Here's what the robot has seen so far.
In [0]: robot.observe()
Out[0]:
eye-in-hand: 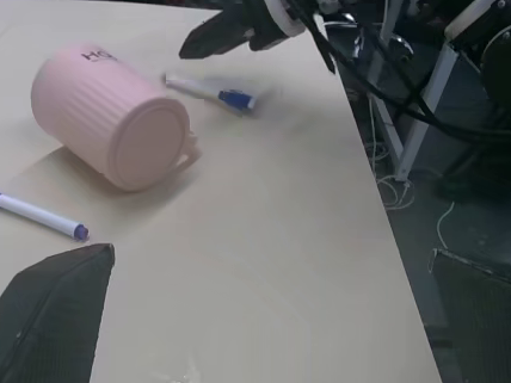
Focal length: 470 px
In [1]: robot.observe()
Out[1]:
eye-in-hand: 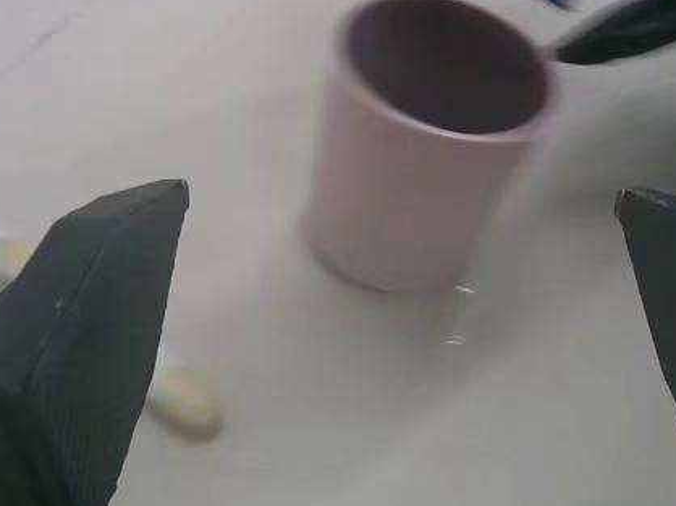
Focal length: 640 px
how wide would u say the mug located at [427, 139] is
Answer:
Approximately 2.6 inches
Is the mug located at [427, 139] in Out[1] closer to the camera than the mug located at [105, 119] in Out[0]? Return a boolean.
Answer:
True
